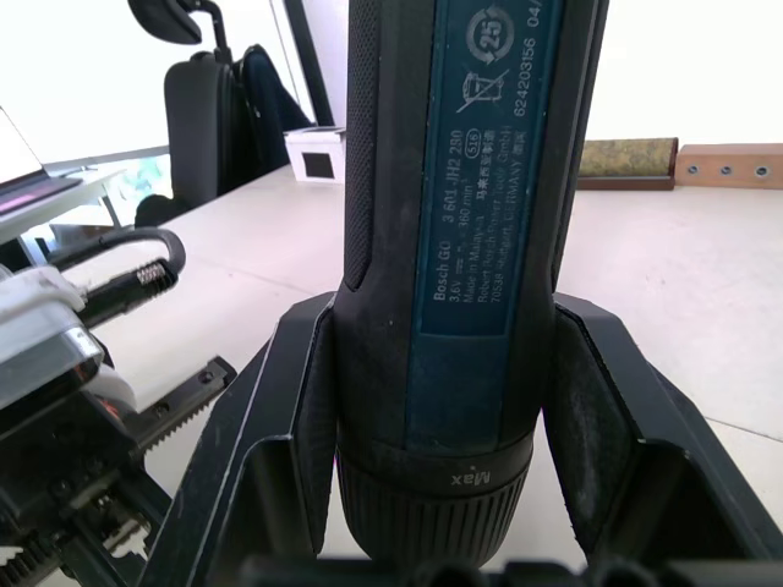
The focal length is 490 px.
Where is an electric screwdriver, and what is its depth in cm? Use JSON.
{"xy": [469, 91], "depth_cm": 5.9}
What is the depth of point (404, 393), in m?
0.07
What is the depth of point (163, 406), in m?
0.15
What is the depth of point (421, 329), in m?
0.07
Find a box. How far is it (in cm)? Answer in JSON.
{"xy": [311, 155], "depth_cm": 83.3}
